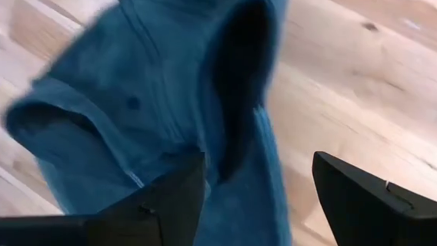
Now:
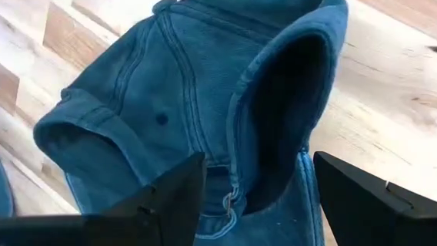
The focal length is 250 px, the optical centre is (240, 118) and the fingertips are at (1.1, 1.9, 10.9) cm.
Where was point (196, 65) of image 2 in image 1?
[161, 47]
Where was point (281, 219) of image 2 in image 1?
[249, 181]
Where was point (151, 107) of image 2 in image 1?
[122, 91]
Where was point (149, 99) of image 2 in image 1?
[120, 84]
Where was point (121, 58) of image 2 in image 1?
[90, 46]
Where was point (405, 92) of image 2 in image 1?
[345, 66]
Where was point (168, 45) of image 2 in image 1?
[134, 29]
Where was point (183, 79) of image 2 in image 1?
[150, 61]
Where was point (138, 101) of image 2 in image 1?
[110, 86]
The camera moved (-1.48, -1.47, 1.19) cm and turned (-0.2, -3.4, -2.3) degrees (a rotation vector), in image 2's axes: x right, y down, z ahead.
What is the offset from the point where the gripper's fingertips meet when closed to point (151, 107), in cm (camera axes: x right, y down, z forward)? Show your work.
Same point in image 1: (122, 91)
Lens distortion: small
Corrected for the turn = (122, 91) rotated by (0.2, 3.4, 2.3) degrees = (141, 87)
Disparity in y = 87 - 107 = -20 px
Pixels from centre = 87 - 118 = -31 px
Depth = (focal length · move down - pixels from centre · move ahead) / disparity = (250 · (-1.47) - (-31) · 1.19) / (-20) = (-367.5 - (-36.89)) / (-20) = -330.61 / (-20) = 16.5 cm
Right of the camera = (x - centre x) · depth / focal length = (151 - 240) · 16.5 / 250 = -5.9 cm
Down from the camera = (y - centre y) · depth / focal length = (107 - 118) · 16.5 / 250 = -0.7 cm
Offset = (right, down, depth) - fingertips = (-5.9, -0.7, 16.5) - (1.1, 1.9, 10.9) = (-7.0, -2.6, 5.6) cm
If I closed now, would that point be between the fingertips? no
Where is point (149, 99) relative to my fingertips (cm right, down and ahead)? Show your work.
Same point in image 1: (120, 84)
Lens distortion: small
Corrected for the turn = (120, 84) rotated by (0.2, 3.4, 2.3) degrees = (139, 80)
Disparity in y = 80 - 99 = -19 px
Pixels from centre = 80 - 118 = -38 px
Depth = (focal length · move down - pixels from centre · move ahead) / disparity = (250 · (-1.47) - (-38) · 1.19) / (-19) = (-367.5 - (-45.22)) / (-19) = -322.28 / (-19) = 17.0 cm
Right of the camera = (x - centre x) · depth / focal length = (149 - 240) · 17.0 / 250 = -6.2 cm
Down from the camera = (y - centre y) · depth / focal length = (99 - 118) · 17.0 / 250 = -1.3 cm
Offset = (right, down, depth) - fingertips = (-6.2, -1.3, 17.0) - (1.1, 1.9, 10.9) = (-7.3, -3.2, 6.1) cm
If I closed now, would that point be between the fingertips? no
